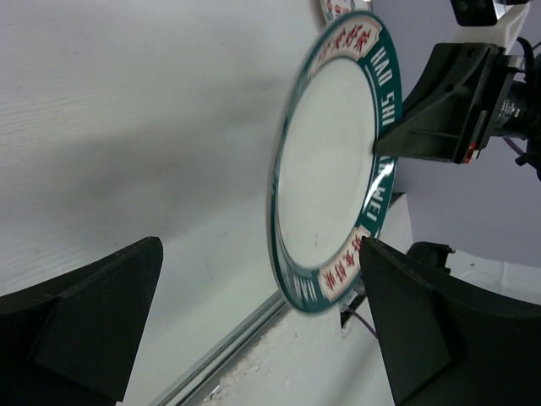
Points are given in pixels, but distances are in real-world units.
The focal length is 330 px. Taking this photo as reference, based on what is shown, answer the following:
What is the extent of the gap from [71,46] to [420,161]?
29.06 inches

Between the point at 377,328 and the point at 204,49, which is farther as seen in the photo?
the point at 204,49

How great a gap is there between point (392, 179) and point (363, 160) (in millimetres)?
44

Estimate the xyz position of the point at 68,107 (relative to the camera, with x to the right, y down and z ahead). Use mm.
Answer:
(-165, -80, 264)

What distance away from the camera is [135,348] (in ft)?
0.403

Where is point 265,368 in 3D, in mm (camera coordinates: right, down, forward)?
(-9, 217, 444)

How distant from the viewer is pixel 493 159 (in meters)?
0.700

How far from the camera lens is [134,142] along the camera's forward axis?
30.7 cm

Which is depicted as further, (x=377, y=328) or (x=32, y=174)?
(x=32, y=174)

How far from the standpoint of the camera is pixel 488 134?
284mm

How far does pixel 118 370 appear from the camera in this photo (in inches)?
4.28

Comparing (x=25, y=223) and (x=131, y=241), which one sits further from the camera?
(x=131, y=241)

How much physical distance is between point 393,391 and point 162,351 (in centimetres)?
28.1

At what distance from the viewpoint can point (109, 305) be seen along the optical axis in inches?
4.04

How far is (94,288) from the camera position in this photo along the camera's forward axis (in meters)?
0.094

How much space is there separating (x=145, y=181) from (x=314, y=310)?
0.661 ft

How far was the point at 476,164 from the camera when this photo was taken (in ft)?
2.373

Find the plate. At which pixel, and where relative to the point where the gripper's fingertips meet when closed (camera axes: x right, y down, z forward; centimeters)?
(330, 152), offset (4.6, -5.5, 8.5)
